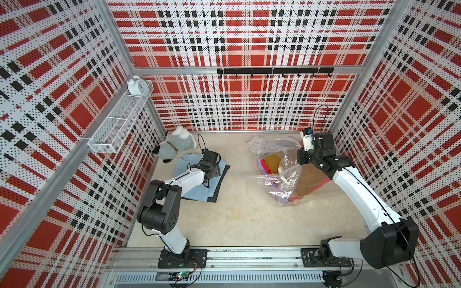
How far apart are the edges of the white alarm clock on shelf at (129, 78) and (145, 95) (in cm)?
9.1
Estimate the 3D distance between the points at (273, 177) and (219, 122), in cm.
65.1
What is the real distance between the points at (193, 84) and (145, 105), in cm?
32.9
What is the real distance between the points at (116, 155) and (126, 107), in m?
0.23
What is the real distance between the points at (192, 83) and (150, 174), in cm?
60.6
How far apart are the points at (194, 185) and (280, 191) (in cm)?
38.4
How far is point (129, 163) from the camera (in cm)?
90.2
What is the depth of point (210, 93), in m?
1.06
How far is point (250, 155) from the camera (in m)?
1.12
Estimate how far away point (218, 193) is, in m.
0.95
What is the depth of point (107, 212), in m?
0.75
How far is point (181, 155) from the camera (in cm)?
108.2
